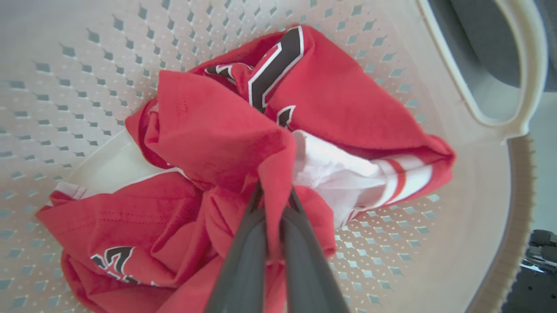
1. Taking 6.3 centimetres as the threshold, is the point at (x=351, y=13) beyond it from the camera? True or false?
True
2. Please report the distance between the lens and the point at (x=273, y=32). I need it in centimetres.
15.8 centimetres
3. What's the distance to the point at (x=512, y=57) from the camera position in centimetres?
24.0 centimetres
